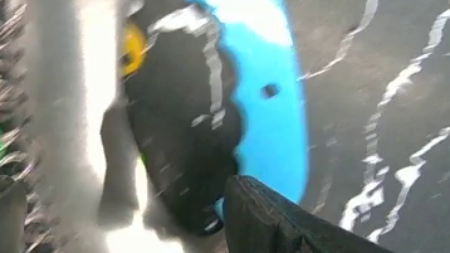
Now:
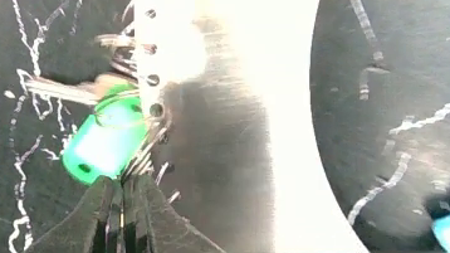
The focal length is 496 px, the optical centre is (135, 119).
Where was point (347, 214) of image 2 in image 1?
hidden
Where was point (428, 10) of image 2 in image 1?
out of view
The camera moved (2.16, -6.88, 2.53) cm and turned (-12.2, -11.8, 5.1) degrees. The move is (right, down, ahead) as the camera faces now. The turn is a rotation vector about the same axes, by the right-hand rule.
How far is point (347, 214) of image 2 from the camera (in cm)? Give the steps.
In image 1: hidden, so can't triangulate
Estimated depth ~ 16.6 cm
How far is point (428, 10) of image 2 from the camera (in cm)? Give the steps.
In image 1: out of view, so can't triangulate
Estimated depth ~ 14.0 cm
